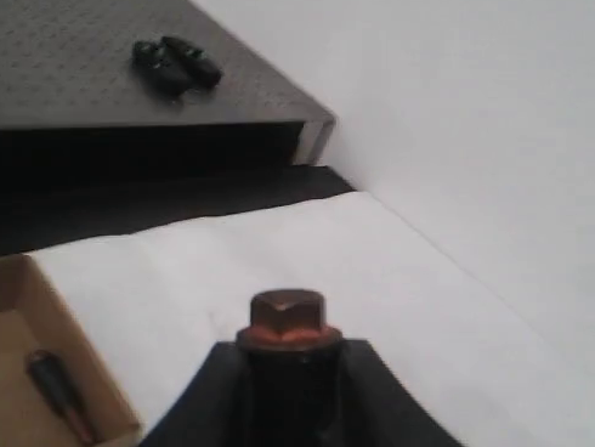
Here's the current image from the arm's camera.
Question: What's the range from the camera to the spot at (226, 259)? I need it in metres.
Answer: It's roughly 0.50 m from the lens.

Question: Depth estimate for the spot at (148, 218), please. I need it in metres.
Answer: Approximately 0.51 m.

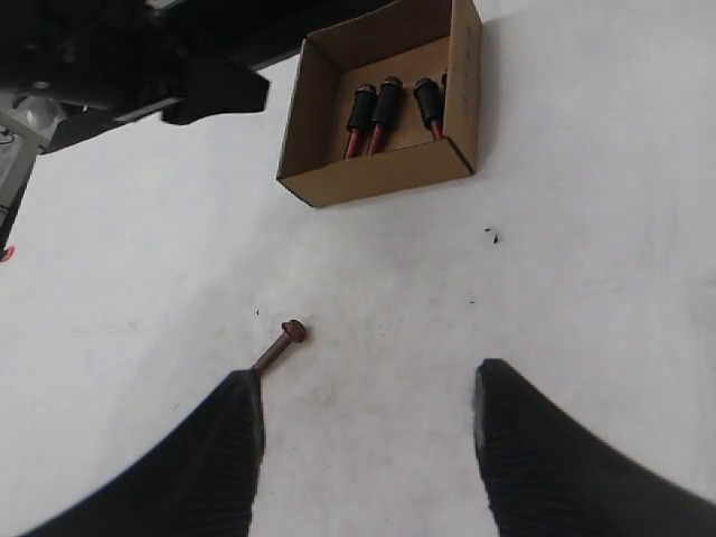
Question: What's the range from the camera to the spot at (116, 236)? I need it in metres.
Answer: It's roughly 0.63 m from the lens.

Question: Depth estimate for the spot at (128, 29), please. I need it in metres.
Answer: Approximately 0.29 m.

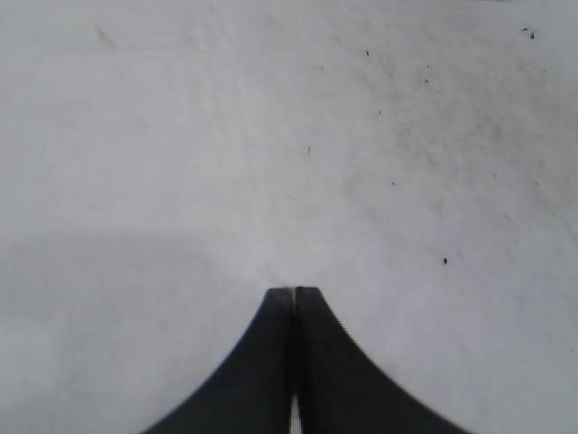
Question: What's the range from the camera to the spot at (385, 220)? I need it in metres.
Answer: It's roughly 0.22 m from the lens.

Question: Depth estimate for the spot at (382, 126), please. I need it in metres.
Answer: Approximately 0.26 m.

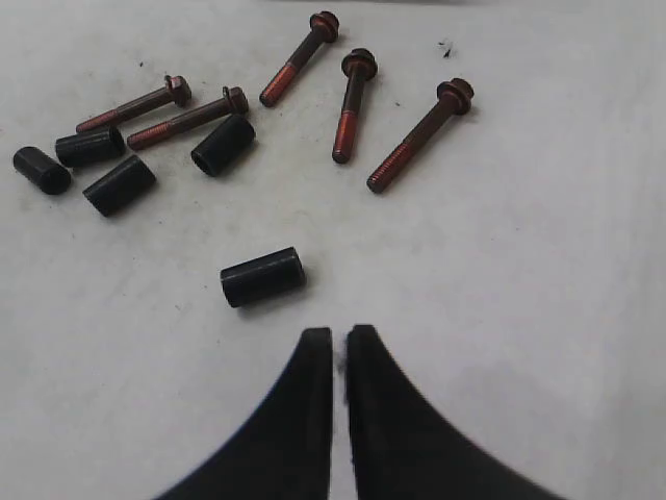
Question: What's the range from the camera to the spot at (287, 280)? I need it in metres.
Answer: It's roughly 0.22 m from the lens.

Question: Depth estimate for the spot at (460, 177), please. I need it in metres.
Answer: Approximately 0.25 m.

